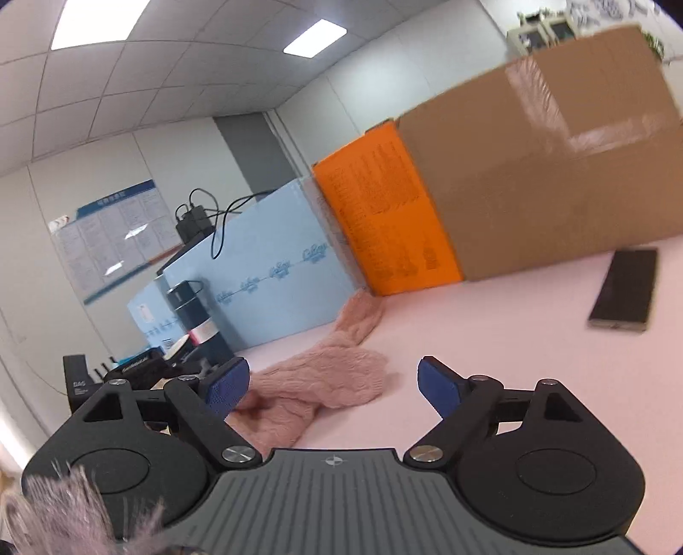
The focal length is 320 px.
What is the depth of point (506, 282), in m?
0.424
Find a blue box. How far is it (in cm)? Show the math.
Position in the image: (283, 276)
Edge pixels: (232, 219), (302, 330)
Apparent size = sqrt((302 - 232)**2 + (330 - 219)**2) = 131 px
Actual size ~ 27.8 cm
Depth = focal length * actual size / apparent size = 320 * 27.8 / 131 = 67.9 cm
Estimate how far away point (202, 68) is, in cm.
229.4
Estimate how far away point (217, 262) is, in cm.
67.7
